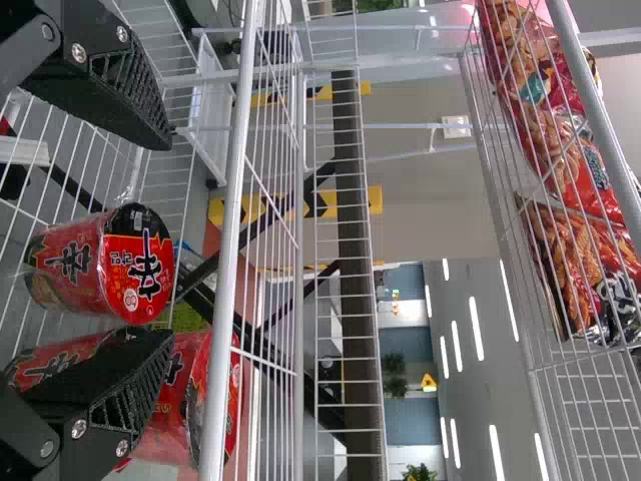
Camera distance of point column 444, row 158? A rough figure will do. Use a full sentence.
The camera sees point column 444, row 158 at a depth of 68 in.

Does point column 198, row 270 or point column 545, row 266 sit farther from the camera? Use a full sentence.
Looking at point column 198, row 270 and point column 545, row 266, the one further back is point column 198, row 270.

ok so point column 198, row 283 and point column 511, row 94, which one is further away from the camera in this shot
Use a full sentence.
For point column 198, row 283 versus point column 511, row 94, the deeper object is point column 198, row 283.

